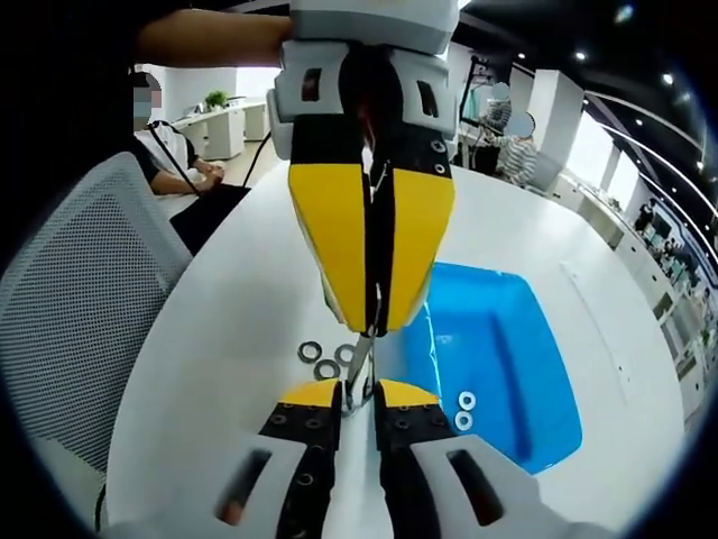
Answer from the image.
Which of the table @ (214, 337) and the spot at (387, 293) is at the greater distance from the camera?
The table @ (214, 337)

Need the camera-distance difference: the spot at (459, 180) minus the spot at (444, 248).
24.4 cm

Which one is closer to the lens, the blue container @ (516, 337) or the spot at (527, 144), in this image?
The blue container @ (516, 337)

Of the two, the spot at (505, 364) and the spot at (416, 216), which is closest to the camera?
The spot at (416, 216)

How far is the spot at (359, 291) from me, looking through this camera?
6.2 cm

